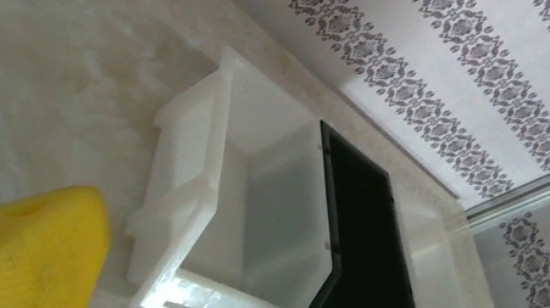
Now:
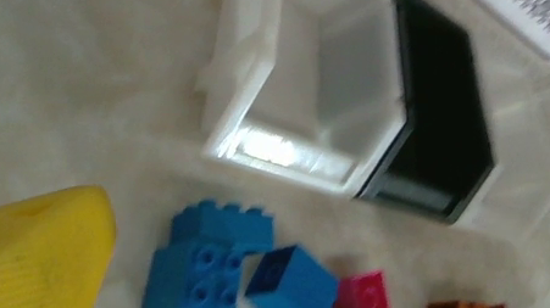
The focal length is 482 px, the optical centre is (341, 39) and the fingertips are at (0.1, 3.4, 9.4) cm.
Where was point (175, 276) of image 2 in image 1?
out of view
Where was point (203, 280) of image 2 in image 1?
out of view
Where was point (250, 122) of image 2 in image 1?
[181, 271]
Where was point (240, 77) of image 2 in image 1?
[179, 223]
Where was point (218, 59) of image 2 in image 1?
[152, 202]
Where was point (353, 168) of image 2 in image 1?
out of view
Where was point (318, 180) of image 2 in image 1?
out of view
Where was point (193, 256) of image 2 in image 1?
out of view
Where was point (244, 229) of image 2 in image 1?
out of view
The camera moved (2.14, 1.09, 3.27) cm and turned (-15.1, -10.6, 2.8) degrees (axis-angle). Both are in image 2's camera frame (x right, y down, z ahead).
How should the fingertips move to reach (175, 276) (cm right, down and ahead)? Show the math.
Same point in image 1: out of view, so can't triangulate
Depth by eye ≈ 23.2 cm
Right of the camera ≈ -8.1 cm
Down from the camera ≈ 11.6 cm
From the fingertips = (right, down, depth) − fingertips = (-8.1, 11.6, 23.2) − (0.1, 3.4, 9.4) = (-8.2, 8.2, 13.8) cm
If I closed now, would that point be between the fingertips? no
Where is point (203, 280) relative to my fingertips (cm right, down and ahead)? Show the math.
Same point in image 1: out of view, so can't triangulate
Depth by eye ≈ 23.0 cm
Right of the camera ≈ -6.7 cm
Down from the camera ≈ 11.7 cm
From the fingertips = (right, down, depth) − fingertips = (-6.7, 11.7, 23.0) − (0.1, 3.4, 9.4) = (-6.8, 8.3, 13.6) cm
If I closed now, would that point be between the fingertips? no
